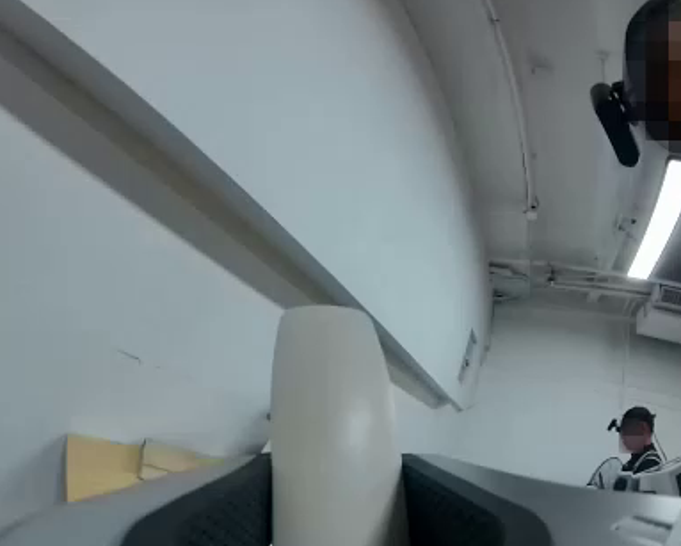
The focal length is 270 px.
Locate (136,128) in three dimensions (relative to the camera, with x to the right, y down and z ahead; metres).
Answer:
(-0.519, -0.398, 0.579)

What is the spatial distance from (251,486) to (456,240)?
2.21 metres

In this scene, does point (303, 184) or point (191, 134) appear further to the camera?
point (303, 184)

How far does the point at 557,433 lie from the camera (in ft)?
7.38

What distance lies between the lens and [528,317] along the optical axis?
3320 millimetres

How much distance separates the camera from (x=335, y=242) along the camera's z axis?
3.170ft

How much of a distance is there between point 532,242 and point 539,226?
0.26 meters

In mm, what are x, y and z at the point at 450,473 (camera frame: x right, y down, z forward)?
(34, 59, 63)

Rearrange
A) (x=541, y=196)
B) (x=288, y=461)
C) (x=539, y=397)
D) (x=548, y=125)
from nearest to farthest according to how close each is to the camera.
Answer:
(x=288, y=461) → (x=548, y=125) → (x=541, y=196) → (x=539, y=397)

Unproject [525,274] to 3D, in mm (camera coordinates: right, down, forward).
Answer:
(2281, -54, 2985)

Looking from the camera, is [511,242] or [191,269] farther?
[511,242]

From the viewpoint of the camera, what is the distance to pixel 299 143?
83.0cm

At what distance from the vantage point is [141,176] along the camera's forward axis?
2.046ft

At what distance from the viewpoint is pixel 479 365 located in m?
3.14

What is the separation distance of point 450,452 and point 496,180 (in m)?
3.10

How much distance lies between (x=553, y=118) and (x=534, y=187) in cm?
65.0

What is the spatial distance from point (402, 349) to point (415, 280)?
402 mm

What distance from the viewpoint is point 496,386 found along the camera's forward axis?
2.97m

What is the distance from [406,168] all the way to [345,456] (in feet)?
4.83

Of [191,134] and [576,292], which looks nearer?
[191,134]

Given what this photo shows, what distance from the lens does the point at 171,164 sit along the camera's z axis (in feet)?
2.22

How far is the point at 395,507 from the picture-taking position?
6.8cm

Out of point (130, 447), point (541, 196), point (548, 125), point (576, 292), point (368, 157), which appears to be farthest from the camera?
point (576, 292)
